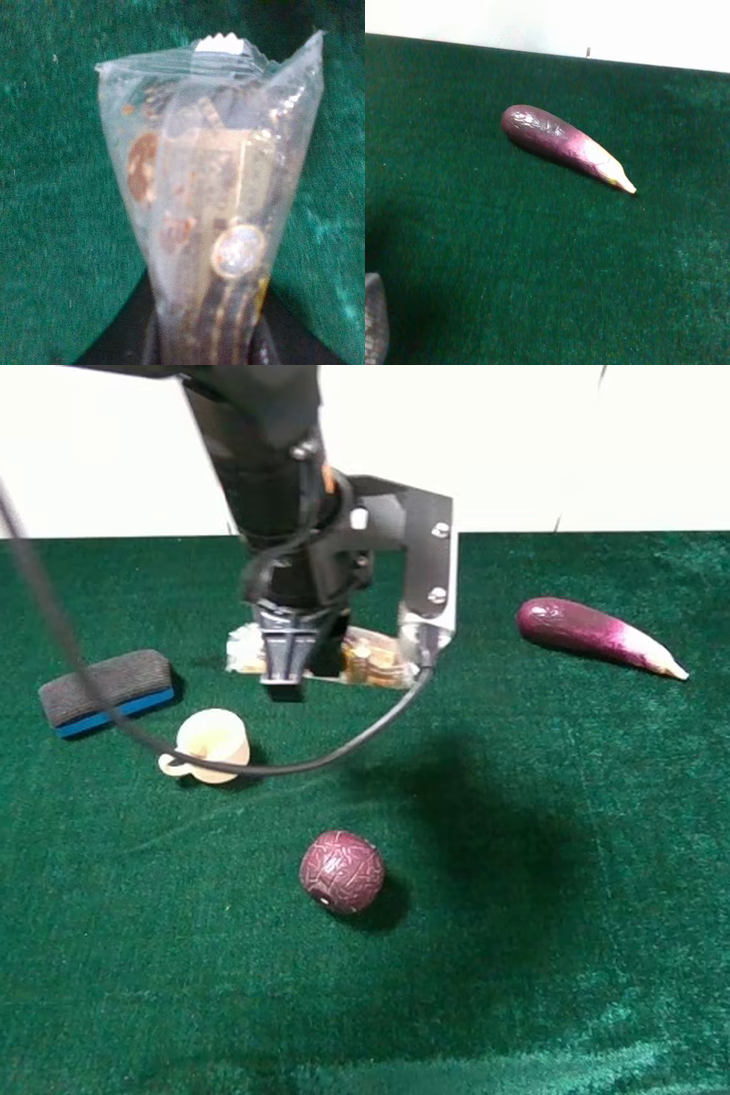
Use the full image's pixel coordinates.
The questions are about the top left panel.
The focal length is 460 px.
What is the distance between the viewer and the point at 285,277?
0.243 metres

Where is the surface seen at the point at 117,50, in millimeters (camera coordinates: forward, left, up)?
(225, 32, 64)

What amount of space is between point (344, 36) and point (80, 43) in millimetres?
124

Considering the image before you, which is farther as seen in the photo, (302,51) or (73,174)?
(73,174)

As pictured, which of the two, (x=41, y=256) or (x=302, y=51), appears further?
(x=41, y=256)

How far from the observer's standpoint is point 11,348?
281 millimetres

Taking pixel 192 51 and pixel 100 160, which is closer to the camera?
pixel 192 51

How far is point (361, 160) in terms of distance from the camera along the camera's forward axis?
0.733ft

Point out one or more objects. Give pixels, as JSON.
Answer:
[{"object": "packet", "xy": [209, 190]}]

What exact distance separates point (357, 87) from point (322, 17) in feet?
0.116

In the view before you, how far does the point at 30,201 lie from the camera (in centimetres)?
25.3

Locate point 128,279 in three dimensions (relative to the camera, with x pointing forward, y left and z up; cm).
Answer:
(25.7, 3.0, -5.4)

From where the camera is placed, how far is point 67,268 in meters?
0.260

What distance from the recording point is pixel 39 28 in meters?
0.227

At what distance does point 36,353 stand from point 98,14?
0.648ft

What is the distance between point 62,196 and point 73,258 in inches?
1.43

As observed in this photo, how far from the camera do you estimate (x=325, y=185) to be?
22.9 centimetres

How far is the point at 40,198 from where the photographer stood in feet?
0.824
